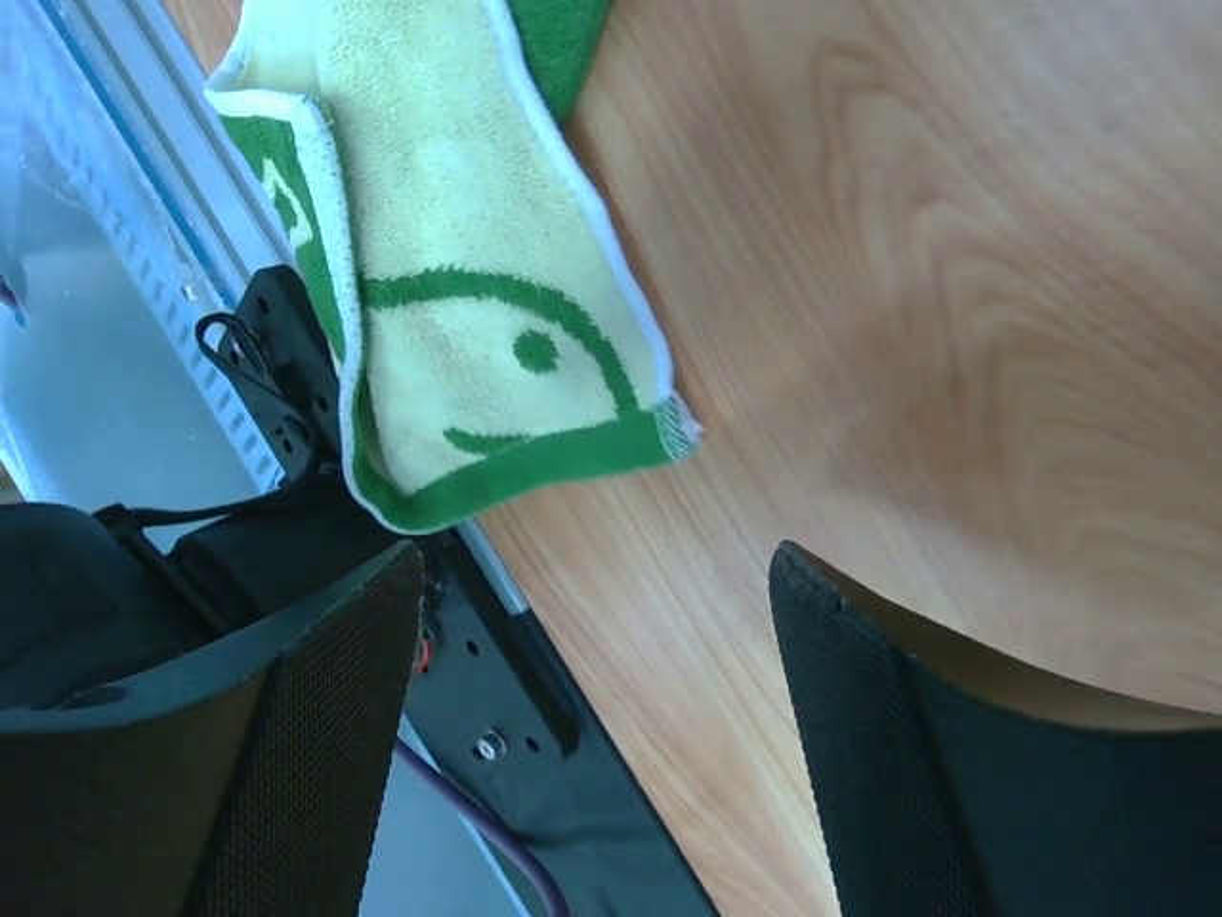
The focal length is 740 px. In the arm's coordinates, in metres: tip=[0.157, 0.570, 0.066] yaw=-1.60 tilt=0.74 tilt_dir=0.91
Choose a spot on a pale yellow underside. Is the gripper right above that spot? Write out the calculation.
Pale yellow underside: pixel (459, 209)
Where the gripper would land: (707, 473)
Gap right in the image ≈ -0.068 m
Gap up in the image ≈ 0.059 m
Image right, in the arm's axes = (cos(yaw), sin(yaw)) = (cos(-1.60), sin(-1.60)) = (-0.029, -1.000)
Image up, in the arm's axes = (-sin(yaw), cos(yaw)) = (1.000, -0.029)
Move = gap right * image right + gap up * image up = -0.068 * (-0.029, -1.000) + 0.059 * (1.000, -0.029) = (0.061, 0.066) m
Target = tip + move = (0.157, 0.570) + (0.061, 0.066) = (0.218, 0.636) m
Length of the move = sqrt(0.061^2 + 0.066^2) = 0.090 m
Lined up (within 0.02 m)? 0.090 >= 0.02, so no
